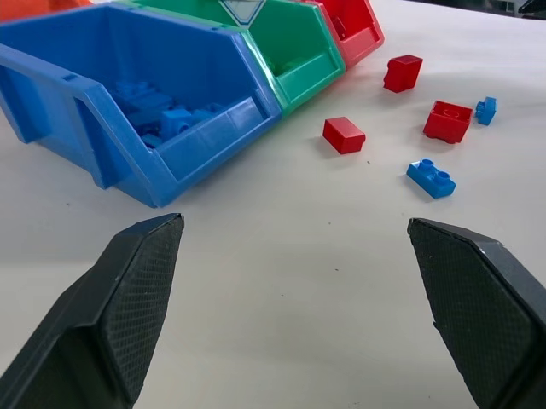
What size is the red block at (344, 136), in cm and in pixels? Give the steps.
True size ≈ 3.5 cm
Opposite edges: (327, 119), (358, 150)
Apparent size = sqrt((358 - 327)^2 + (150 - 119)^2) = 44 px
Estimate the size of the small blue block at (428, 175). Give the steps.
True size ≈ 3.2 cm
Opposite edges: (413, 162), (450, 193)
Apparent size = sqrt((450 - 413)^2 + (193 - 162)^2) = 48 px
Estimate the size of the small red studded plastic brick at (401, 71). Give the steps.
True size ≈ 3.9 cm
Opposite edges: (395, 92), (407, 55)
Apparent size = sqrt((407 - 395)^2 + (92 - 55)^2) = 39 px
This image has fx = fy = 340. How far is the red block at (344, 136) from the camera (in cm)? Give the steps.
Distance = focal length * true size / apparent size = 340 * 3.5 / 44 = 27.0 cm
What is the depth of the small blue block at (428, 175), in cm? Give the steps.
Distance = focal length * true size / apparent size = 340 * 3.2 / 48 = 22.7 cm
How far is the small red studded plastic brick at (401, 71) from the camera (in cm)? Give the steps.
Distance = focal length * true size / apparent size = 340 * 3.9 / 39 = 34.0 cm
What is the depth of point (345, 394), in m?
0.12
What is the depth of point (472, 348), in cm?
7.2
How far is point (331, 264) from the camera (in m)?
0.17
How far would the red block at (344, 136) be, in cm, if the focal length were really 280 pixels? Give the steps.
Distance = focal length * true size / apparent size = 280 * 3.5 / 44 = 22.3 cm
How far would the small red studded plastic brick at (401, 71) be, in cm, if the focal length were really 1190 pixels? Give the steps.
Distance = focal length * true size / apparent size = 1190 * 3.9 / 39 = 119.0 cm
